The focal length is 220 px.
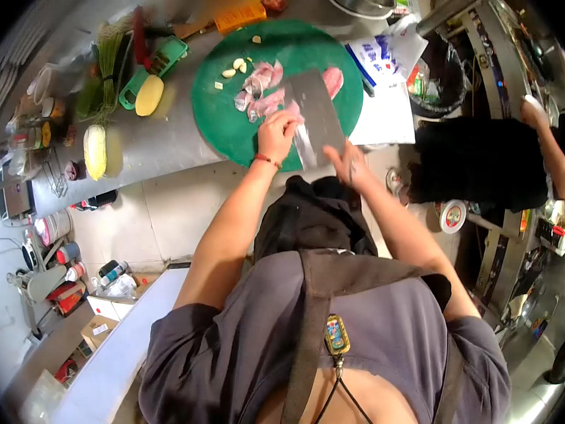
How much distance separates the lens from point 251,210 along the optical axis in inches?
15.20

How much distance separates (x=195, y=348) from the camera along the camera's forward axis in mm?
156

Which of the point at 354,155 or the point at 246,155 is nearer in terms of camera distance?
the point at 354,155

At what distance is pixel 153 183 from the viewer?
1371 mm

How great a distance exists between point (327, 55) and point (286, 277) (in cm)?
51.5

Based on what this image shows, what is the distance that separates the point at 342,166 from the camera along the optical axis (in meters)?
0.420

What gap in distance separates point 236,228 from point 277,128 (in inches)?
8.45

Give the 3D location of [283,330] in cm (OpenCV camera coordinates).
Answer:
(0.1, 10.2, 16.9)

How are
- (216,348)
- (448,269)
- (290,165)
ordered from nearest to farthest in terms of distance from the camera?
(216,348) < (448,269) < (290,165)

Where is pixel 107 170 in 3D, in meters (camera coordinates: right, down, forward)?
(-0.595, -0.152, 0.558)

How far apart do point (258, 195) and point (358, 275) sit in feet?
0.834

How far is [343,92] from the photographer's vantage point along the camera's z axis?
1.492 ft

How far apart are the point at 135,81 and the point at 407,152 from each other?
4.662 ft

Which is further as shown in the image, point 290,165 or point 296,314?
point 290,165

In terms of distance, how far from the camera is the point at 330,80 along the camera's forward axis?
17.12 inches

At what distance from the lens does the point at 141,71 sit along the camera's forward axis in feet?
1.599

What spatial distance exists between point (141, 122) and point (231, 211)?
0.471m

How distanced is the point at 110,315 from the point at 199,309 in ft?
5.291

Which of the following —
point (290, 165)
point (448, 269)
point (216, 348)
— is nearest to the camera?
point (216, 348)

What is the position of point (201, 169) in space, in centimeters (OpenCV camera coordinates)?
(-54.3, -29.2, 137.8)

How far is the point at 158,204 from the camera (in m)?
1.452

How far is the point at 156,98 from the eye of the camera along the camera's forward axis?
475 mm
